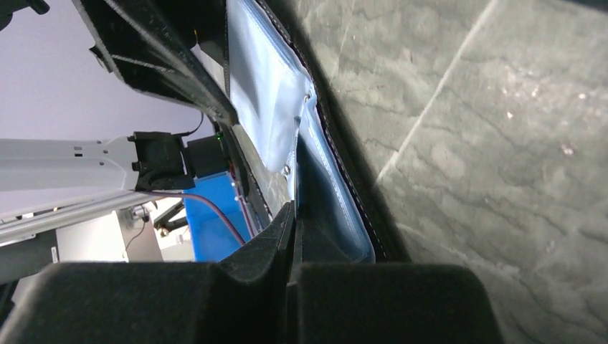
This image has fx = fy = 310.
Could you estimate how far point <37, 87> is from the camera? Reply in plain English.
Answer: The camera sees point <37, 87> at a depth of 22.9 inches.
distance from point <231, 44> to point <37, 87>? Reply in plain English.
Answer: The real-world distance between point <231, 44> and point <37, 87> is approximately 24.7 inches.
Work out whether point <445, 156> or point <79, 240> is the more distant one. Reply in plain English.
Answer: Of point <445, 156> and point <79, 240>, the one sitting further away is point <79, 240>.
Tell me the distance from the viewpoint to point <582, 135>. Reply in plain English.
Answer: Measured from the camera, point <582, 135> is 1.8 inches away.
How far is point <346, 198> located from point <582, 135>? Reply in plain English.
Answer: The distance from point <346, 198> to point <582, 135> is 2.7 inches.
